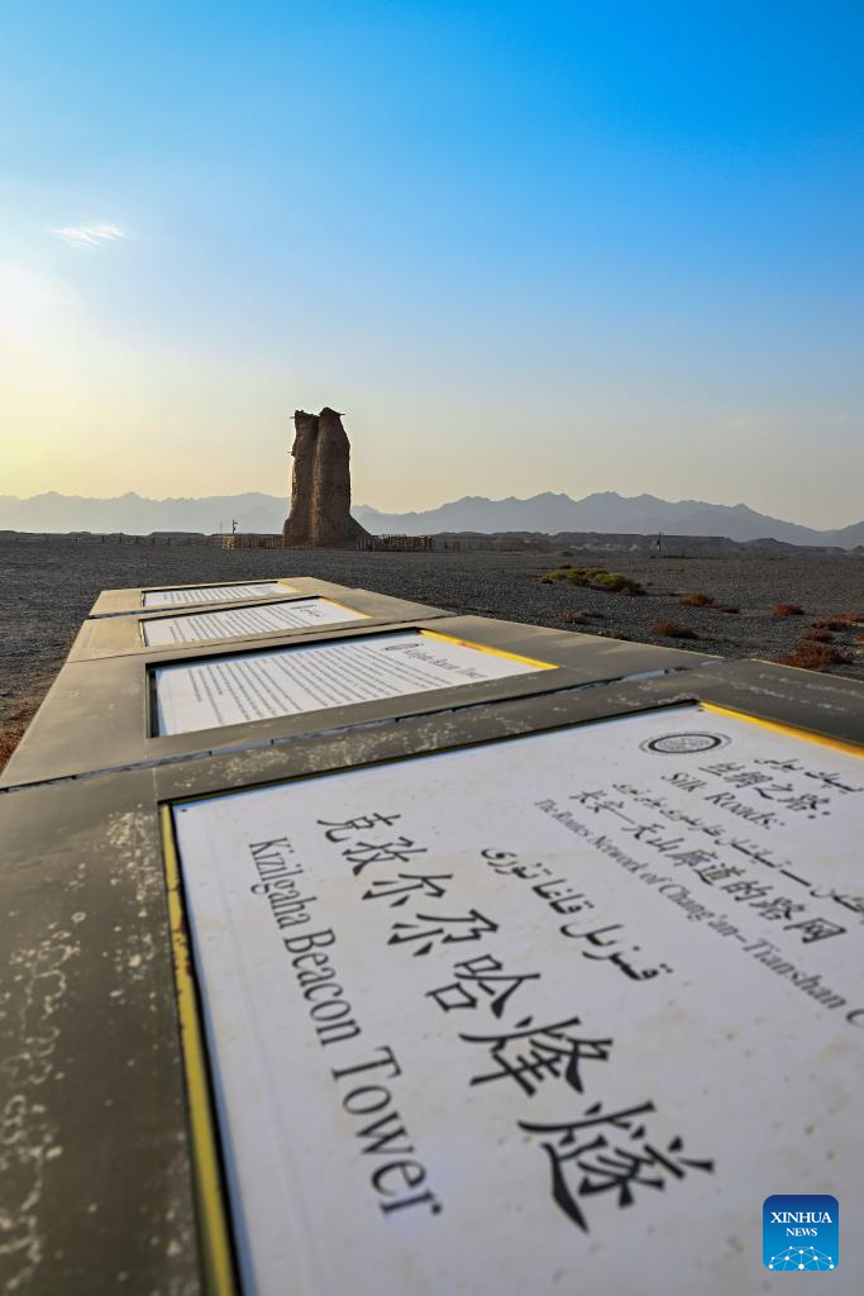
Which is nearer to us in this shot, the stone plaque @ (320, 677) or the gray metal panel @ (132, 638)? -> stone plaque
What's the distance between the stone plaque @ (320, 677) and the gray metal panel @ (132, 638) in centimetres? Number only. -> 85
